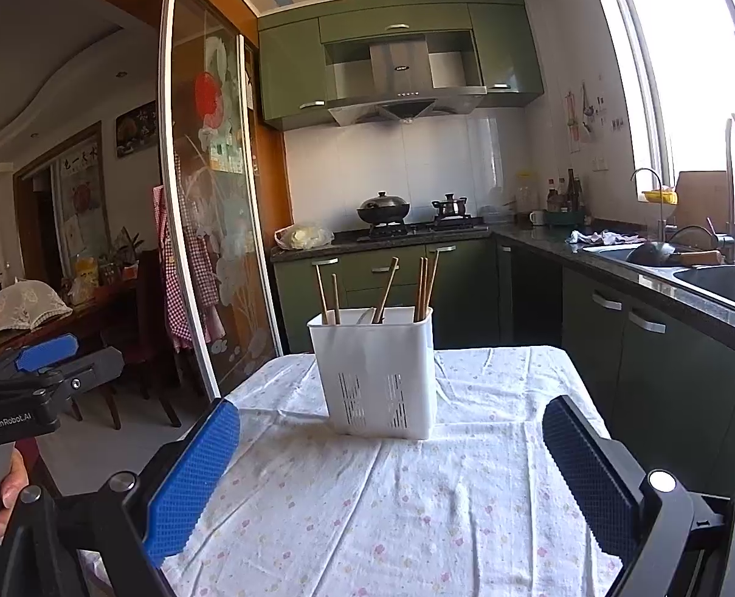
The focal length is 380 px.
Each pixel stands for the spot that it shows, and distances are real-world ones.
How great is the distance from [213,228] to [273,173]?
0.954 meters

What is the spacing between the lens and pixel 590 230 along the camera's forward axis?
1676 millimetres

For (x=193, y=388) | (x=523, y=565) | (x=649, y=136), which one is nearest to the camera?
(x=523, y=565)

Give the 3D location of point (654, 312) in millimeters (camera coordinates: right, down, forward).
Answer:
(590, 28, 608)

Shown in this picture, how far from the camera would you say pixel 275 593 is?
239mm

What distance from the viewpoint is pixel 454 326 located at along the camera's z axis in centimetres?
214.5

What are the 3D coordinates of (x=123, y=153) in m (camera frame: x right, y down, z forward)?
(-2.127, -1.248, 2.570)

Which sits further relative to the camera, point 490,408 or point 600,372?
point 600,372

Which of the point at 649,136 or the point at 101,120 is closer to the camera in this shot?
the point at 649,136

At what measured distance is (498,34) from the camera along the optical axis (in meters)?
1.813

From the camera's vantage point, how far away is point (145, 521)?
6.3 centimetres

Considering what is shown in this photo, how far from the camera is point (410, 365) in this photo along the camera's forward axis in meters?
0.414

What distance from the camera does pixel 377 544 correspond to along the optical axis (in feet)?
0.950

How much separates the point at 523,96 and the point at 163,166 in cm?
208.4

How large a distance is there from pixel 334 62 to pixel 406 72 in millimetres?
586

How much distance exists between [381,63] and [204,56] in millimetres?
1108

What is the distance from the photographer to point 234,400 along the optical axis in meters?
0.605

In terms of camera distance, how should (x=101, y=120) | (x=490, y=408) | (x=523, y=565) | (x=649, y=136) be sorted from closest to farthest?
(x=523, y=565), (x=490, y=408), (x=649, y=136), (x=101, y=120)

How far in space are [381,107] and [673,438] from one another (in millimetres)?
2187

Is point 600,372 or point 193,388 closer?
point 600,372

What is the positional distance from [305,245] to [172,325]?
0.915 m

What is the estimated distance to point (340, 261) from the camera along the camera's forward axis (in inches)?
82.16

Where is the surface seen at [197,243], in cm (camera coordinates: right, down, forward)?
(-68.1, -21.9, 138.0)
